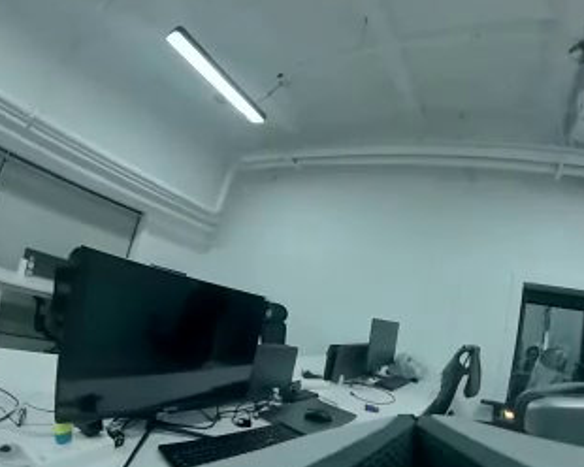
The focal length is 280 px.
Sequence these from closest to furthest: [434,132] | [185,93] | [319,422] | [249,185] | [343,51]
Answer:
[319,422]
[343,51]
[434,132]
[185,93]
[249,185]

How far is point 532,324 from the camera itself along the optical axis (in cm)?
189.5

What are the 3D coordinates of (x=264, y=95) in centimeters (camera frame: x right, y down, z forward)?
(-39.9, -165.0, 351.7)

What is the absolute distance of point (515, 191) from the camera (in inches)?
86.12

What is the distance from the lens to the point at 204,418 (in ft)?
3.04

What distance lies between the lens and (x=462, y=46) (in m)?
1.97

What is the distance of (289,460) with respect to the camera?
67 millimetres

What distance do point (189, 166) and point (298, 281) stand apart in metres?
2.17

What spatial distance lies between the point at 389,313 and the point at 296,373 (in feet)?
3.93

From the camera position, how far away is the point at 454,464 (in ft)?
0.19

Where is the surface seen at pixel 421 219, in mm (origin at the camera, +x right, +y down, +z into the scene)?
(1264, -173, 2677)

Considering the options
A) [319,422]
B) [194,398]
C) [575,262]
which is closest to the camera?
[194,398]

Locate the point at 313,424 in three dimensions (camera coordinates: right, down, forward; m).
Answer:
(0.033, 0.723, 0.971)

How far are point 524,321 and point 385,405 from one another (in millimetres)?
1786

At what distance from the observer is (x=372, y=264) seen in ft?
9.24

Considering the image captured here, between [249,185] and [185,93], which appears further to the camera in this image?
[249,185]

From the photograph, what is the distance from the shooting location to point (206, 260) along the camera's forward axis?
14.468 ft

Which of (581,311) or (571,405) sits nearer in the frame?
(571,405)

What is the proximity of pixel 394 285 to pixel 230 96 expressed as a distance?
7.866ft

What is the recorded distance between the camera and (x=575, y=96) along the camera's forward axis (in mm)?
1658

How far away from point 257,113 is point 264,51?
2.230 feet

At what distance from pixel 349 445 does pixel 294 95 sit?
3.67 m

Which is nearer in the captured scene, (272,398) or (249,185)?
(272,398)
